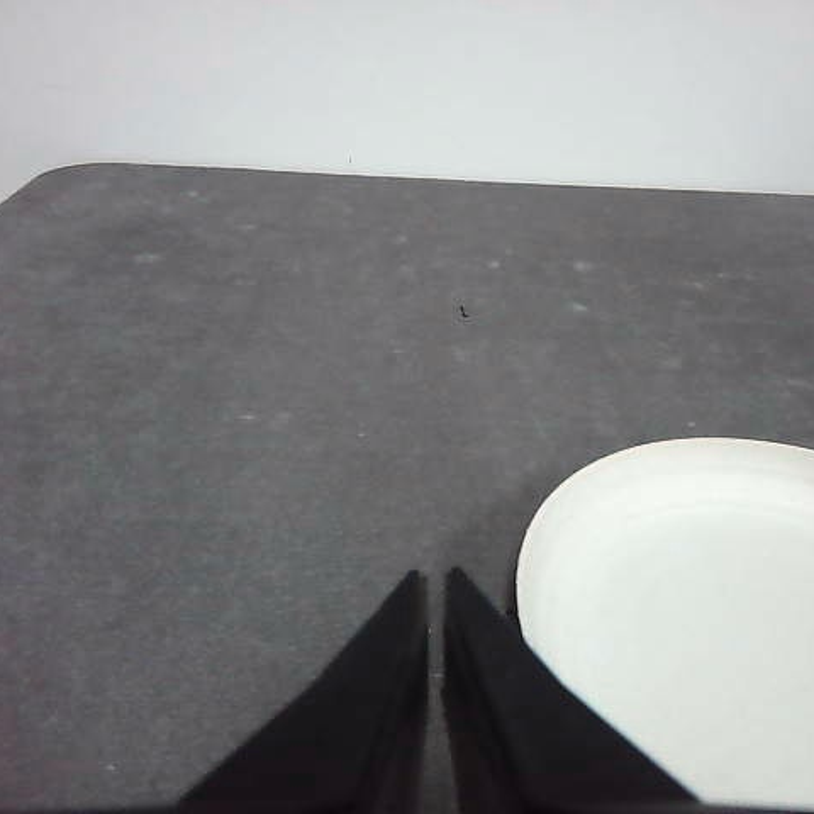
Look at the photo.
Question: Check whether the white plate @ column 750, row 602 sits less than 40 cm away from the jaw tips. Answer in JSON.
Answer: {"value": true}

